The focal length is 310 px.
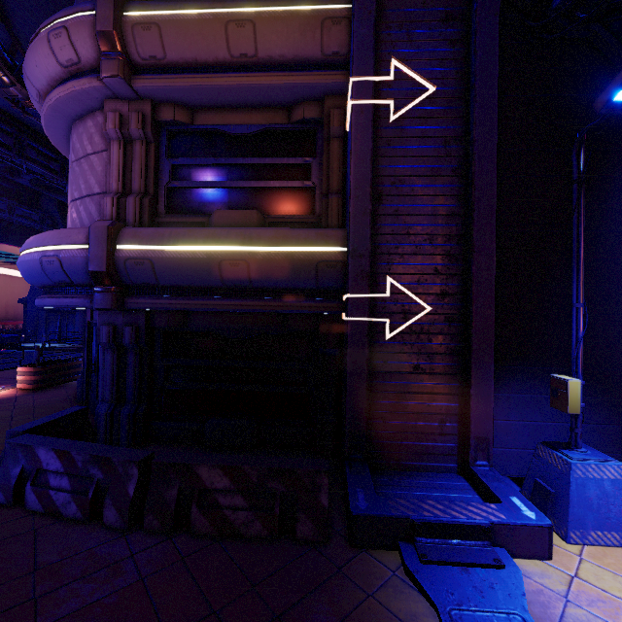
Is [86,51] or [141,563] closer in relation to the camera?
[141,563]

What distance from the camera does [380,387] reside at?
5.62 m

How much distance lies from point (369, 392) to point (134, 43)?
27.3ft

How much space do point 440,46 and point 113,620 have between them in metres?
9.28

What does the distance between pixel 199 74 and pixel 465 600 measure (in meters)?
9.34

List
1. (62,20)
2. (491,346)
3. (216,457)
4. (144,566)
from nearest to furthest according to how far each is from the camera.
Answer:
(144,566), (216,457), (491,346), (62,20)

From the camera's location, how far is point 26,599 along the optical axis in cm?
317

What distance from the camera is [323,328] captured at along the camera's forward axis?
6645mm

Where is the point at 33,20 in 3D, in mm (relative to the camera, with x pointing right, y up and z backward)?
(-9382, 9809, -10516)

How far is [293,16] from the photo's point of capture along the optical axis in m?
5.98

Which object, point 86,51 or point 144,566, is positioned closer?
point 144,566

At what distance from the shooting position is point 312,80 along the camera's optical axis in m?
6.32

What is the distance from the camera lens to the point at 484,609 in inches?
121

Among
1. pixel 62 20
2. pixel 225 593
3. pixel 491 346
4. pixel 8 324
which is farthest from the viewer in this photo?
pixel 8 324

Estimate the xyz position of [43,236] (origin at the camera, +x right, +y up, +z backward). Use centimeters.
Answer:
(-570, 158, -662)

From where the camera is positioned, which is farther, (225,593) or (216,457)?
(216,457)

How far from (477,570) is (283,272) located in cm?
506

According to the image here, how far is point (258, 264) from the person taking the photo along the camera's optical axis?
5980 millimetres

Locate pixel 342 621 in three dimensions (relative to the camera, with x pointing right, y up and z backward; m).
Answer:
(0.31, -3.01, -3.01)

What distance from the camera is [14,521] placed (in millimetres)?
4324

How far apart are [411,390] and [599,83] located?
21.5ft

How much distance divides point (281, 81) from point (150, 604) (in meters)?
8.38

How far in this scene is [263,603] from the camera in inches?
125
